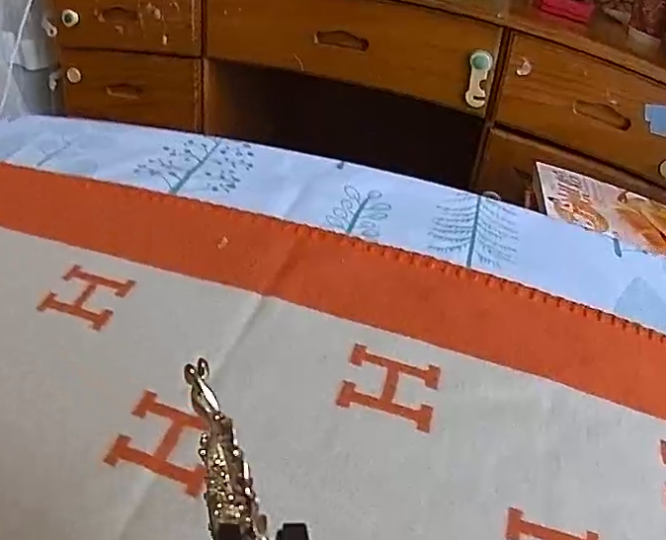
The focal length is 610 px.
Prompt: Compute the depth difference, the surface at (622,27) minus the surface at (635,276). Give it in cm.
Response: It's 57.4 centimetres deeper.

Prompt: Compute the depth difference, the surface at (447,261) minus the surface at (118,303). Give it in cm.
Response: It's 7.0 centimetres deeper.

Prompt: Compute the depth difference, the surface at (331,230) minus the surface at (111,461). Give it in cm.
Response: It's 16.4 centimetres deeper.

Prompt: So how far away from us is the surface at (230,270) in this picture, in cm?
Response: The camera is 35.0 centimetres from the surface at (230,270).

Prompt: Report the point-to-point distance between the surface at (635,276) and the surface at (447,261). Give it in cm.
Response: Estimated: 15.2 centimetres.

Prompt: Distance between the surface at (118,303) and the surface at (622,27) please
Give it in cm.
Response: The distance is about 105.8 centimetres.

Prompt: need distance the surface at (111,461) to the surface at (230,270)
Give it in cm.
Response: Roughly 14.4 centimetres in a straight line.

